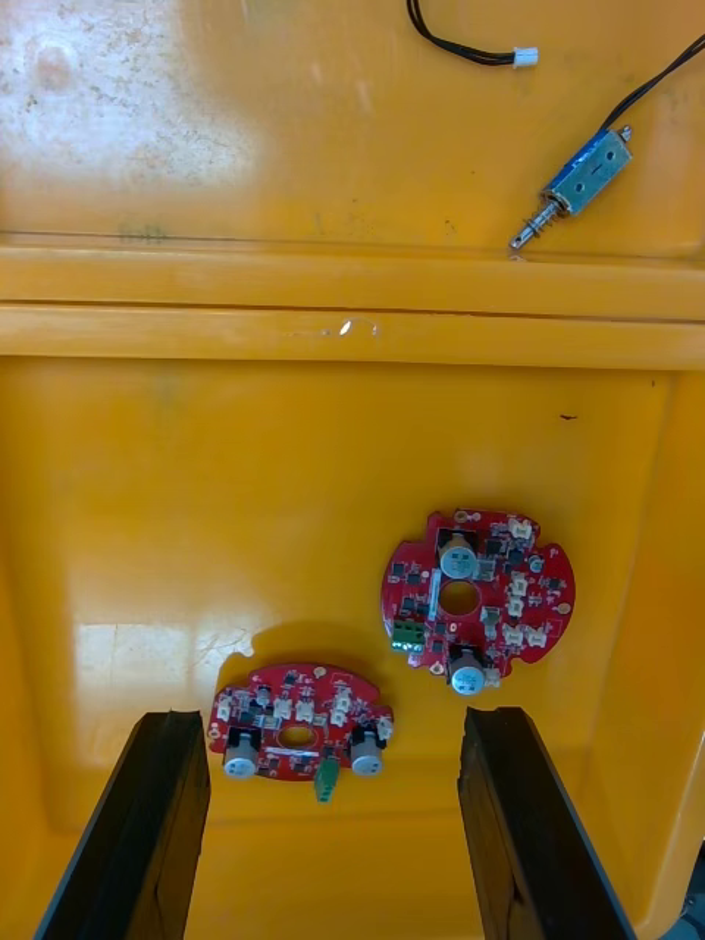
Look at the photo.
The 3D distance between the yellow bin located at column 238, row 317 and the circuit board located at column 503, row 595 comes to 184 millimetres.
The circuit board located at column 503, row 595 is approximately 92 millimetres in width.
Of the circuit board located at column 503, row 595 and the yellow bin, the one farther from the camera is the circuit board.
